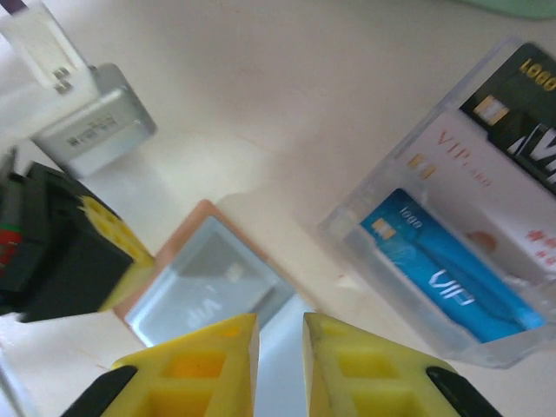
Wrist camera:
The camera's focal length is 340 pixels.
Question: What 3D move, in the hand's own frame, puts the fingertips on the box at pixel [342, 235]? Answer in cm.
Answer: 3.8 centimetres right / 3.7 centimetres down / 11.1 centimetres forward.

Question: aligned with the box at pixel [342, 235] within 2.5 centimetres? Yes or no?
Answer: No.

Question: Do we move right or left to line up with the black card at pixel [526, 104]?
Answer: Right.

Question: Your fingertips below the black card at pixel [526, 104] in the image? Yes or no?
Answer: Yes.

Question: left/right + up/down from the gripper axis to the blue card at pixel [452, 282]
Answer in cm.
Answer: 8.4 centimetres right / 3.4 centimetres down.

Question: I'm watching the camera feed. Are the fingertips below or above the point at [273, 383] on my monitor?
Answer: Above.

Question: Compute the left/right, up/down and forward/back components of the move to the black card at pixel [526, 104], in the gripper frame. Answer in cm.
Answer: 10.1 centimetres right / 4.8 centimetres up / 7.6 centimetres forward.

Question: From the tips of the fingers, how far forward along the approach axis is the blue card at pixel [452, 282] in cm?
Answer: Around 6.3 centimetres.

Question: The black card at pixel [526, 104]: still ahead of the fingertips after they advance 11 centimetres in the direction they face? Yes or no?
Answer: No.

